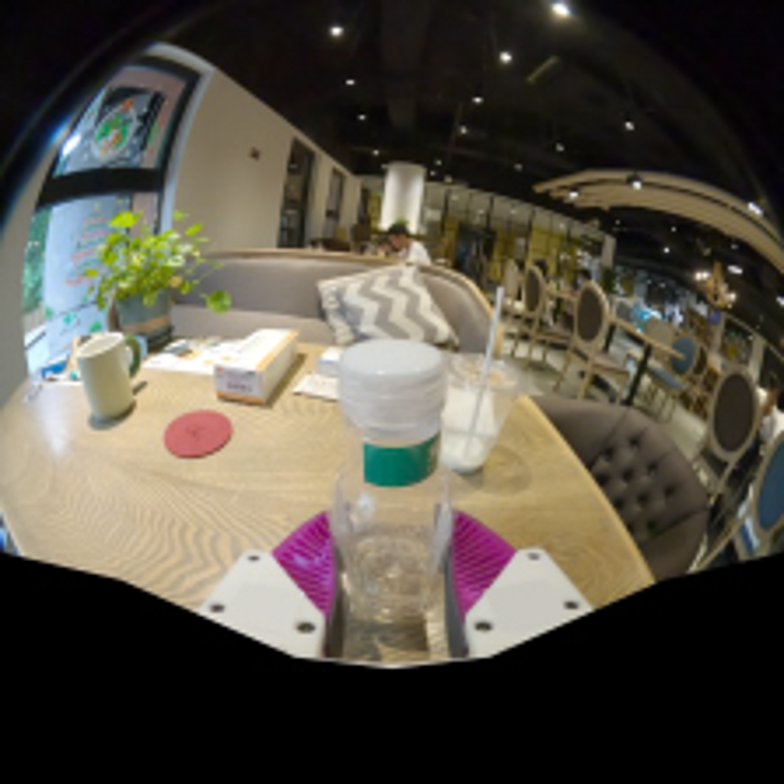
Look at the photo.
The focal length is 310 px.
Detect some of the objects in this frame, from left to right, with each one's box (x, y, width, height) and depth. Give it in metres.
1. red round coaster: [164, 410, 67, 48]; 0.302 m
2. gray sofa: [172, 248, 322, 106]; 1.380 m
3. tissue box: [214, 329, 84, 77]; 0.349 m
4. zigzag patterned pillow: [318, 266, 140, 80]; 1.188 m
5. clear plastic cup: [441, 354, 81, 118]; 0.302 m
6. round back chair: [500, 259, 22, 49]; 3.514 m
7. round back chair: [522, 266, 24, 56]; 2.515 m
8. round back chair: [574, 284, 35, 73]; 1.904 m
9. green potted plant: [598, 266, 22, 32]; 4.702 m
10. round back chair: [616, 301, 18, 21]; 4.189 m

